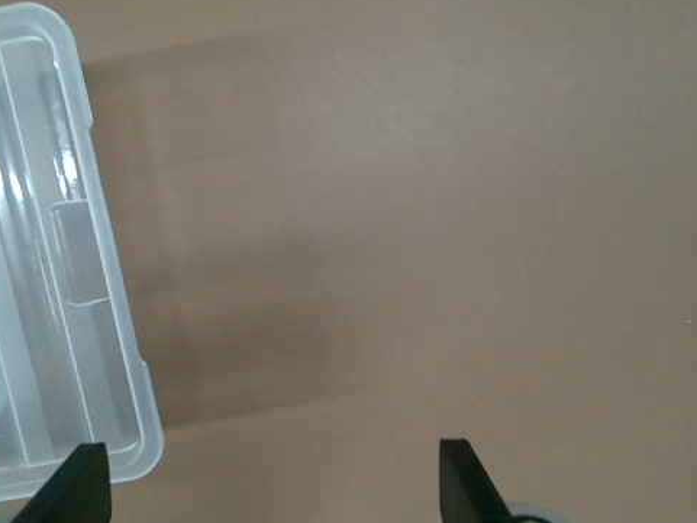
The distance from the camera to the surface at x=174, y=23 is 586 mm.
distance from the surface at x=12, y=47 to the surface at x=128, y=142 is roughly 176 mm
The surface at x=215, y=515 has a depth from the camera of 677 mm.
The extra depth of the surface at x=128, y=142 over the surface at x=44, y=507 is 489 mm.
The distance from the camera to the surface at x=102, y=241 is 446 mm.
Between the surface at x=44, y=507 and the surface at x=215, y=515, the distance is 626 mm.
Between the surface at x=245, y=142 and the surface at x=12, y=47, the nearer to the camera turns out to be the surface at x=12, y=47.
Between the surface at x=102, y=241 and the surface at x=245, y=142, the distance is 218 mm.
